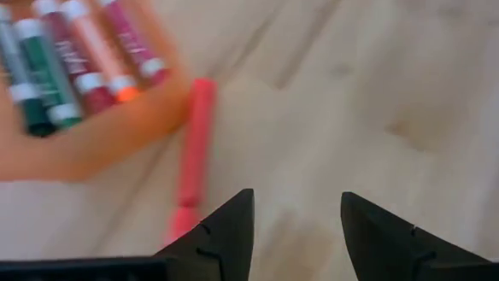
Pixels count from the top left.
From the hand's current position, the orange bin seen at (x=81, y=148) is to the left.
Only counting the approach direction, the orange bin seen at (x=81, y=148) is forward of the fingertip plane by 5.8 centimeters.
